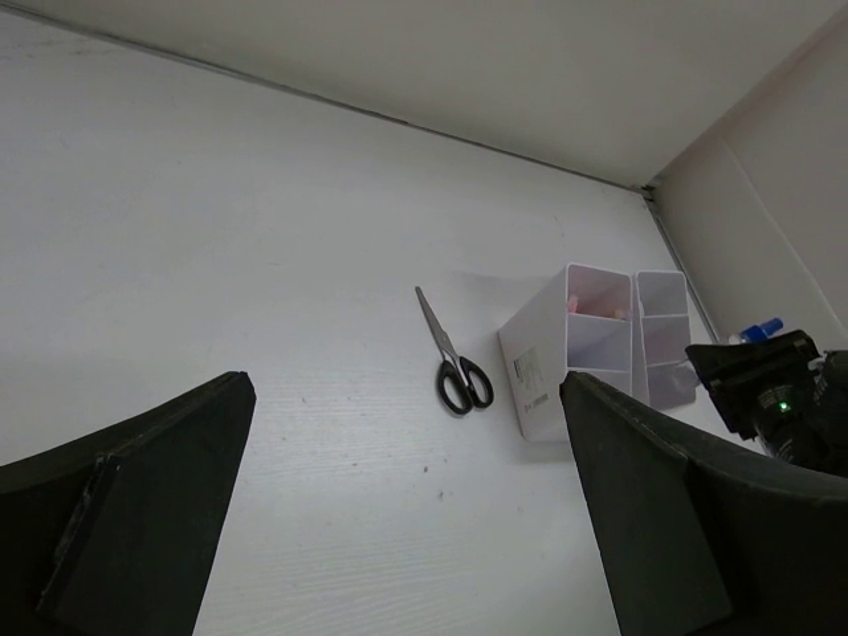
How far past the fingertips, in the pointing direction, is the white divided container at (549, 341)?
About 24.2 centimeters.

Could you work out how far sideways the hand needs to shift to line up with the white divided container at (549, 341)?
13.2 centimeters right.

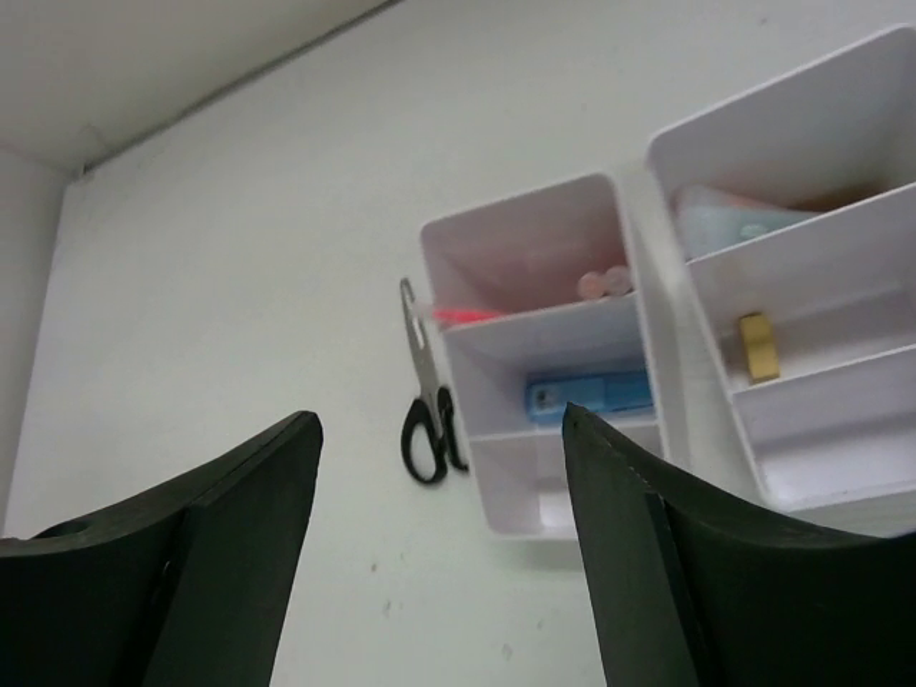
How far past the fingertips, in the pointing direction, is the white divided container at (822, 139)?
About 12.5 centimeters.

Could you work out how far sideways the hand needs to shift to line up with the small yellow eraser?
15.8 centimeters right.

